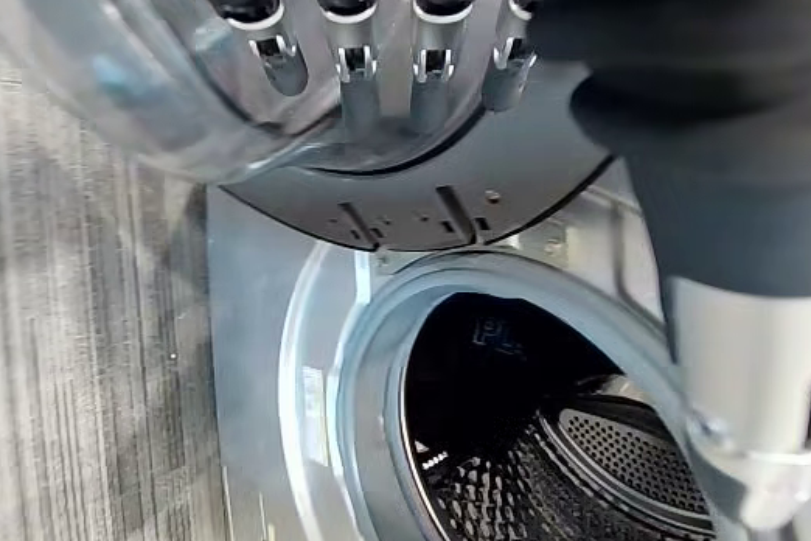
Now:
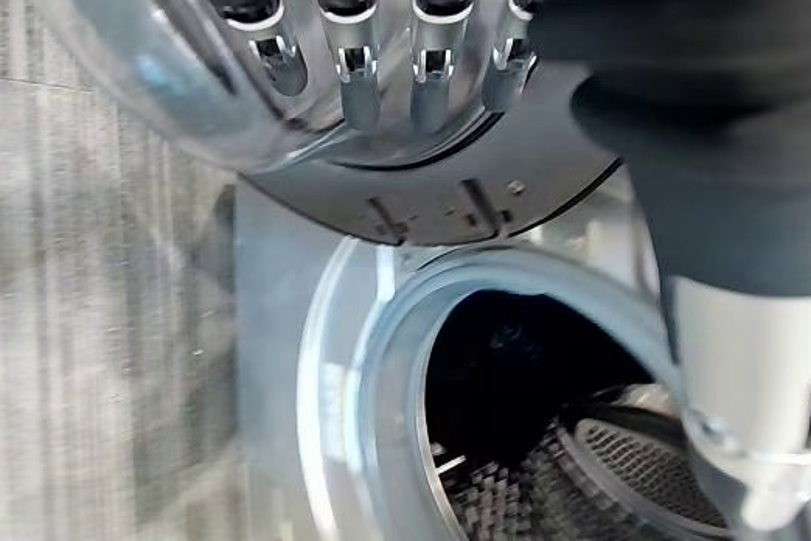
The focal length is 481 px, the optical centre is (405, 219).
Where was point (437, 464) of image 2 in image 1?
[419, 462]
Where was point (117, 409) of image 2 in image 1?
[88, 419]
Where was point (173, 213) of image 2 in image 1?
[141, 214]
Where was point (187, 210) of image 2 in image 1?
[156, 210]
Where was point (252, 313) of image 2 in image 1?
[228, 314]
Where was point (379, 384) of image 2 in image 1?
[359, 387]
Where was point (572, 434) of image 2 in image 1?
[553, 425]
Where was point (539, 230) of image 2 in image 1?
[517, 237]
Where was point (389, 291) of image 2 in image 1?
[366, 294]
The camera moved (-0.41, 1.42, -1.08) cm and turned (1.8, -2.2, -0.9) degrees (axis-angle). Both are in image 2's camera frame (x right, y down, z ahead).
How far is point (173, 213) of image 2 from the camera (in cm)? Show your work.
Same point in image 1: (141, 214)
Lens distortion: small
Corrected for the turn = (141, 214) rotated by (-1.8, 2.2, 0.9) degrees = (165, 225)
Parallax in y = 225 - 213 = 12 px
Pixels from centre = 225 - 219 = 6 px
Depth = (focal length · move down - pixels from centre · move ahead) / parallax = (481 · 1.42 - 6 · (-1.08)) / 12 = (683.02 - (-6.48)) / 12 = 689.5 / 12 = 57.5 cm
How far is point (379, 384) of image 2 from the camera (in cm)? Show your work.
Same point in image 1: (359, 387)
Lens distortion: small
Corrected for the turn = (359, 387) rotated by (-1.8, 2.2, 0.9) degrees = (374, 403)
Parallax in y = 403 - 384 = 19 px
Pixels from centre = 403 - 219 = 184 px
Depth = (focal length · move down - pixels from centre · move ahead) / parallax = (481 · 1.42 - 184 · (-1.08)) / 19 = (683.02 - (-198.72)) / 19 = 881.74 / 19 = 46.4 cm
